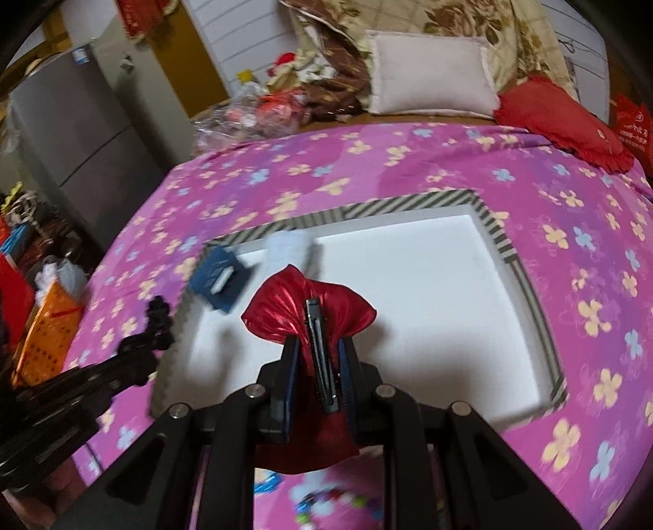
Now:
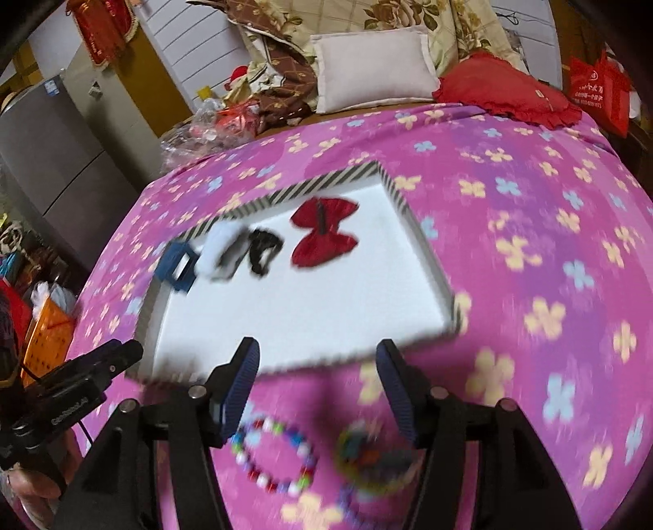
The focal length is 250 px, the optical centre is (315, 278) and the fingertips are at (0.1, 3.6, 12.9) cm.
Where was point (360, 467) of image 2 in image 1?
out of view
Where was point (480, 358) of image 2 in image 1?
[558, 427]
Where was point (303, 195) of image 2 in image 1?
[385, 214]
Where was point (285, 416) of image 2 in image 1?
[368, 489]
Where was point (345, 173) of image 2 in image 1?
[437, 197]
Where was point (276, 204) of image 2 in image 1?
[352, 218]
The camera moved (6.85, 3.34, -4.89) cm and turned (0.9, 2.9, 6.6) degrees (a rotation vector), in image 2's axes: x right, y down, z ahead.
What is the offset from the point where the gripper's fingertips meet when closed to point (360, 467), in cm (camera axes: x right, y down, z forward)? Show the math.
Same point in image 1: out of view, so can't triangulate
Depth ≈ 12.6 cm
Right of the camera ≈ 2.9 cm
Down from the camera ≈ 12.2 cm
From the fingertips = (right, down, depth) − fingertips = (2.9, 12.2, 12.6) − (0.1, 3.6, 12.9) = (2.8, 8.6, -0.3) cm
Between the fingers? no
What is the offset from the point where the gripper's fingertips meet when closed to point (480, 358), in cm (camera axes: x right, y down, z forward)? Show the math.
Same point in image 1: (558, 427)
Lens distortion: too large to triangulate
Depth ≈ 14.7 cm
Right of the camera ≈ 12.1 cm
Down from the camera ≈ 5.8 cm
From the fingertips = (right, down, depth) − fingertips = (12.1, 5.8, 14.7) − (0.1, 3.6, 12.9) = (12.0, 2.2, 1.8) cm
Between the fingers? no
